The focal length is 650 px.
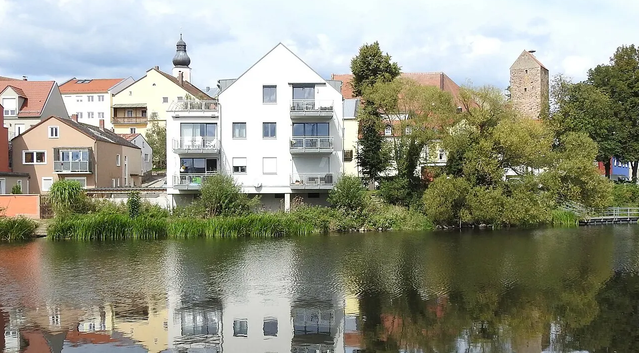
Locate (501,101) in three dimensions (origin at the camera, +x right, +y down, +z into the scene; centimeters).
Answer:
(1291, -534, 4617)

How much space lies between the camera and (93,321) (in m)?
16.1

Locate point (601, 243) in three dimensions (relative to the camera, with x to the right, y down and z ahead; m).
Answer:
(15.09, 3.61, 34.54)

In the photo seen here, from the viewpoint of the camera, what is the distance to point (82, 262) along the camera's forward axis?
89.0ft

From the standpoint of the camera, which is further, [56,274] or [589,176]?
[589,176]

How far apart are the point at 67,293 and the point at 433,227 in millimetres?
29561

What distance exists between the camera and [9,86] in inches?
2526

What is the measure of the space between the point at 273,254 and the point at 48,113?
43.7 meters

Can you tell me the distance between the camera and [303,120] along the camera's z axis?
48361 mm

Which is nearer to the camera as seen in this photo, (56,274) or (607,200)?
(56,274)

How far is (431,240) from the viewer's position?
1436 inches

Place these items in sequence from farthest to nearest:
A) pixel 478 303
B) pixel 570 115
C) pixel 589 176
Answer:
pixel 570 115 > pixel 589 176 > pixel 478 303

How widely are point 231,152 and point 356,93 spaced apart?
10998 mm

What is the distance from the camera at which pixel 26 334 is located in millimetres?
14821

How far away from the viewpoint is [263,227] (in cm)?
4024

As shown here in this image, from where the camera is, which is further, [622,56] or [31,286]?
[622,56]

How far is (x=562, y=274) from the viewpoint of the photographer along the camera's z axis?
2323 cm

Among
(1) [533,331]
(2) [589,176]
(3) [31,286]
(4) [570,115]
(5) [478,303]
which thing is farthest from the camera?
(4) [570,115]

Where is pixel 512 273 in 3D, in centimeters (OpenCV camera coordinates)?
(697, 351, 2325)

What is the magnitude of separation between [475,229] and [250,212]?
50.2 feet

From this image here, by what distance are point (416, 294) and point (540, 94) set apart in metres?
54.4

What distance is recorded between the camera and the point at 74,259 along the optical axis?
28.2 metres

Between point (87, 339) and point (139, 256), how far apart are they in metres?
15.2
